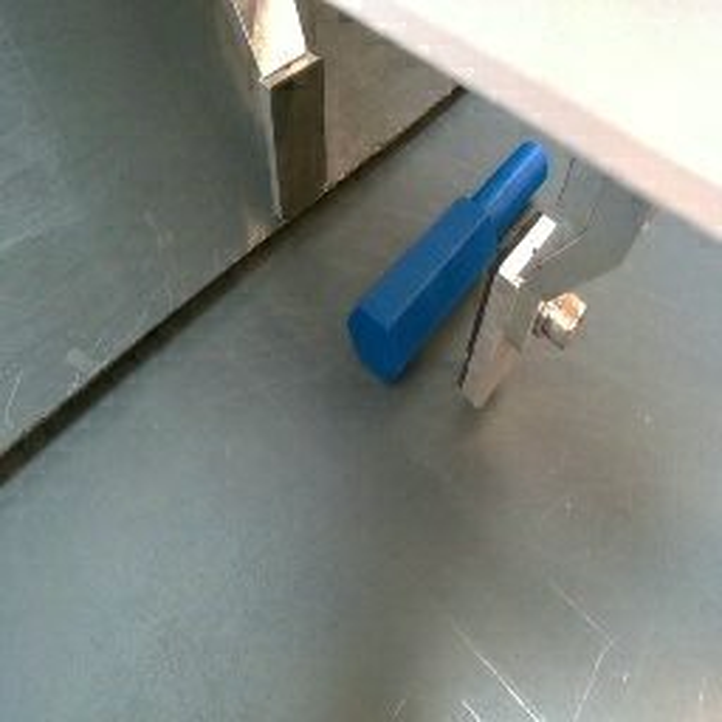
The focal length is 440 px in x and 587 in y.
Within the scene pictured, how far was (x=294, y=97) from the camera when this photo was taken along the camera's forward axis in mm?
154

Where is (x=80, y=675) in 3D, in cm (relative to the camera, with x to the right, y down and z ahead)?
(-6.5, 5.6, 10.5)

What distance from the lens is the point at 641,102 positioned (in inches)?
2.42

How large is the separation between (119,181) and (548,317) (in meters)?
0.13

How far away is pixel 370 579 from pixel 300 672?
2.4 centimetres

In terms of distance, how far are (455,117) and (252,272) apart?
0.401 feet

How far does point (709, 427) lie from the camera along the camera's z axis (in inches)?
5.15

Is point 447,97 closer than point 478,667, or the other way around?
point 478,667

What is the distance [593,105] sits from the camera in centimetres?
6.3

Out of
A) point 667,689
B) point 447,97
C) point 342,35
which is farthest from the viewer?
point 447,97

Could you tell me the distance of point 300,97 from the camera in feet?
0.51

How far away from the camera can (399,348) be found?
131mm

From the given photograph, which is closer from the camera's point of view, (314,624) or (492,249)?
(314,624)

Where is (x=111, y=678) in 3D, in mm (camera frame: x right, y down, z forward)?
(-57, 56, 104)

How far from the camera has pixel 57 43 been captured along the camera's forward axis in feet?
0.43

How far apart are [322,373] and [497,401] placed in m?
0.06

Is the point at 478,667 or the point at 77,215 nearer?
the point at 478,667

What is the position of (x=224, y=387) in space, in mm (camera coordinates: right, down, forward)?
(-42, 6, 144)

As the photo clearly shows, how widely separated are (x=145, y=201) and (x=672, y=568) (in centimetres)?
17.3

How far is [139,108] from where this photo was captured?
0.473ft

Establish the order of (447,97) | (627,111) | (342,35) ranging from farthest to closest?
(447,97)
(342,35)
(627,111)

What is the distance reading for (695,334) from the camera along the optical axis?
0.487 feet

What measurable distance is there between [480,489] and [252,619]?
66 millimetres
